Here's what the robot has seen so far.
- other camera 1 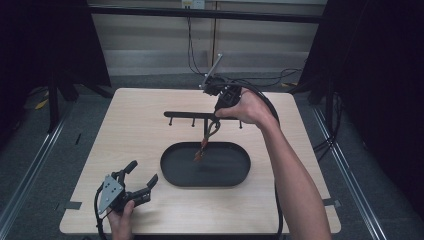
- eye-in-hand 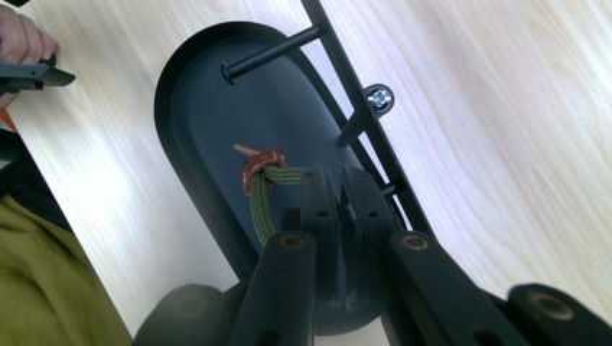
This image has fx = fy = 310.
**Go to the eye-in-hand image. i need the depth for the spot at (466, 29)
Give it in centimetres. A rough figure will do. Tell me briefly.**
Somewhere near 29cm.

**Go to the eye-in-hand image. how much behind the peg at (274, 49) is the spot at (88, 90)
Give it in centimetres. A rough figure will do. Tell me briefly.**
19cm more distance.

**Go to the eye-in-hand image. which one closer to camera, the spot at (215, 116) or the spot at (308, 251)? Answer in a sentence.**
The spot at (308, 251) is closer to the camera.

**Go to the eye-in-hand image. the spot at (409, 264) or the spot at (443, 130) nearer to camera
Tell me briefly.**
the spot at (409, 264)

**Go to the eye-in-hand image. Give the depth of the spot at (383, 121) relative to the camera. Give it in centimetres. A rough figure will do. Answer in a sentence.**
It's 30cm away.

